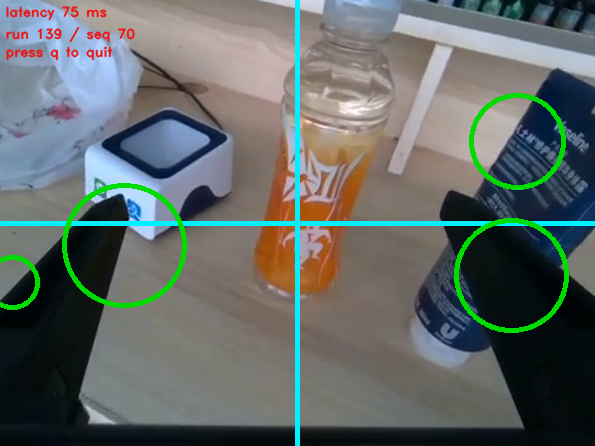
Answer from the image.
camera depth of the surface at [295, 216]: 0.276 m
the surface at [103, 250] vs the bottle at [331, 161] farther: the bottle at [331, 161]
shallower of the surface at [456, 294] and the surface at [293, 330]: the surface at [456, 294]
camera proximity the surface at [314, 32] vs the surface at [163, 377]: the surface at [163, 377]
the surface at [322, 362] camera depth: 0.290 m
